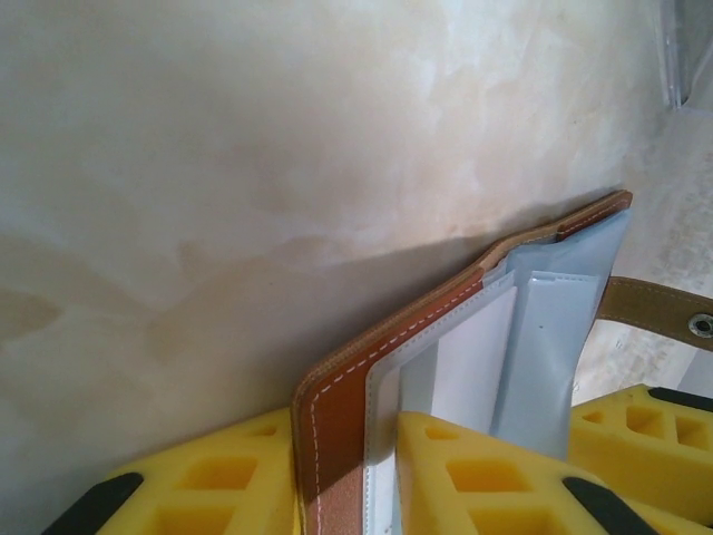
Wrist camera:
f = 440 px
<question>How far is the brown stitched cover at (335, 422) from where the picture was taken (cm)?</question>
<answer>The brown stitched cover at (335, 422) sits about 8.0 centimetres away.</answer>
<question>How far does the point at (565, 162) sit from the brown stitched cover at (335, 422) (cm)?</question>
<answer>Around 10.2 centimetres.</answer>
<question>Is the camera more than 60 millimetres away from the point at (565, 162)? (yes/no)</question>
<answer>Yes.</answer>
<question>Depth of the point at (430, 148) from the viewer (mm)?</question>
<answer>Its depth is about 89 millimetres.</answer>
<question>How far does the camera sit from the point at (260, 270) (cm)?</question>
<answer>Its depth is about 7.3 centimetres.</answer>
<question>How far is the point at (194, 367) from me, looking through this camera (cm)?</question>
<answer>7.2 centimetres.</answer>
